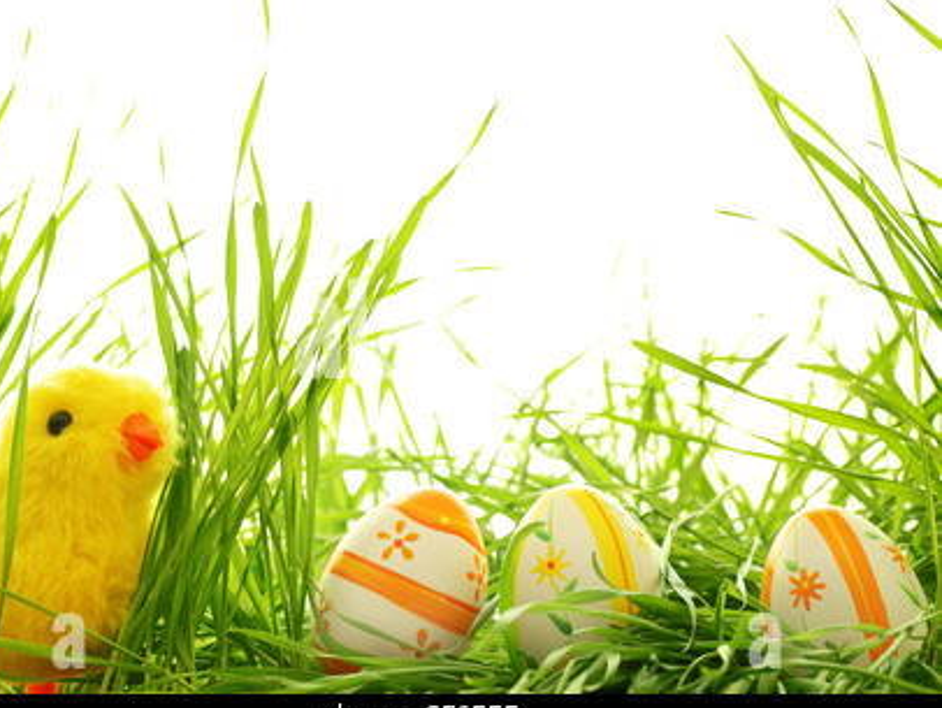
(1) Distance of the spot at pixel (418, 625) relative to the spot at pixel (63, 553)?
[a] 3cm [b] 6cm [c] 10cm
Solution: c
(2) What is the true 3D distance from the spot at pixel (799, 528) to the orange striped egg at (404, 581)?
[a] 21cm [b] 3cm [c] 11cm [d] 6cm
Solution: c
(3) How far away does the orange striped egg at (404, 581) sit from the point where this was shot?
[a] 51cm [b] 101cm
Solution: a
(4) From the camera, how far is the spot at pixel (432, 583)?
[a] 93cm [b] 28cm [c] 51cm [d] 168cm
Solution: c
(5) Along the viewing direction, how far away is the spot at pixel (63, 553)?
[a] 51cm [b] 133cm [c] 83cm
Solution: a
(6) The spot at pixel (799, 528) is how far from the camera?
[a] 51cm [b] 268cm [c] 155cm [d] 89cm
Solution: a
